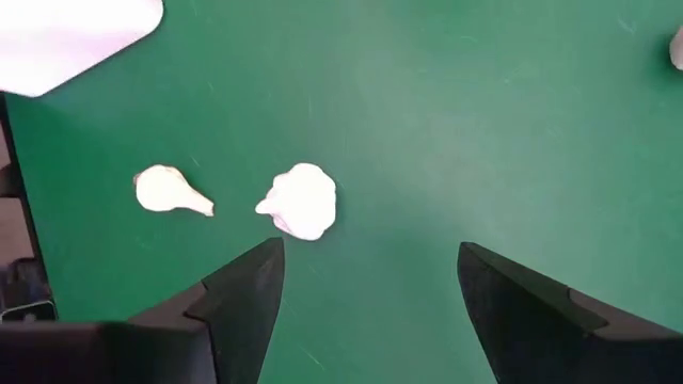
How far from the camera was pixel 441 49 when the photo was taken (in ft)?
0.932

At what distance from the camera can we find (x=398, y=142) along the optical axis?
286 millimetres

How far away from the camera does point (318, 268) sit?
0.292 meters

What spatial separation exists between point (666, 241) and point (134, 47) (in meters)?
0.484

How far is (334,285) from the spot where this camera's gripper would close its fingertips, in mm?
189

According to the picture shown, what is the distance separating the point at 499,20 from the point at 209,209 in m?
0.290

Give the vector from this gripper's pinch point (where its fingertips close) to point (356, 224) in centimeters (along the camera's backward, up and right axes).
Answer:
(-17.9, -0.7, 0.2)

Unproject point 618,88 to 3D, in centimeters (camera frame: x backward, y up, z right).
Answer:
(-25.7, 7.9, 20.7)

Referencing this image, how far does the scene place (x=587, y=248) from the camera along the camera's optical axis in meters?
0.254

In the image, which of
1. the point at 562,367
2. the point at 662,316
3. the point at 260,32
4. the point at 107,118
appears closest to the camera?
the point at 562,367

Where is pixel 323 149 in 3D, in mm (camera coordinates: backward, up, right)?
(-298, 38, -15)

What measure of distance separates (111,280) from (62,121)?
0.567 feet

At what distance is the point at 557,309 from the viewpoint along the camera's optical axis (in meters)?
0.065

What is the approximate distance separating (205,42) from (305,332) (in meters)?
0.282

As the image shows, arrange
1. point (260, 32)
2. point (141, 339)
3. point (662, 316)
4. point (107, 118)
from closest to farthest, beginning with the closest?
point (141, 339)
point (662, 316)
point (260, 32)
point (107, 118)

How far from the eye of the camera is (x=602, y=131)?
0.844 ft

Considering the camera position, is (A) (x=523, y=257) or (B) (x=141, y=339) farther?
(A) (x=523, y=257)

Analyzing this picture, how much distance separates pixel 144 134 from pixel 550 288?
35.9 centimetres

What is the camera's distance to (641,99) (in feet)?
0.831

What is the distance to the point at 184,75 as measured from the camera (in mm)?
329

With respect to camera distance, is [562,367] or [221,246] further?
[221,246]

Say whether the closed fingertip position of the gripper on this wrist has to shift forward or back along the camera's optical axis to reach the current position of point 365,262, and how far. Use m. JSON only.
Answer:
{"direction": "forward", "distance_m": 0.176}

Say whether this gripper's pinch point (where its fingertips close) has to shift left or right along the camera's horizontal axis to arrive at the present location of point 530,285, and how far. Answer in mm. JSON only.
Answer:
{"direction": "right", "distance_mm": 31}

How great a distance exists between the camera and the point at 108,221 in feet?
1.098

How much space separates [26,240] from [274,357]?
28.5 cm

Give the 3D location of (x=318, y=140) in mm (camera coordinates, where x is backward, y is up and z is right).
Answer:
(-299, 46, -20)

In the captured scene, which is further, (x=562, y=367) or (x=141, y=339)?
(x=562, y=367)
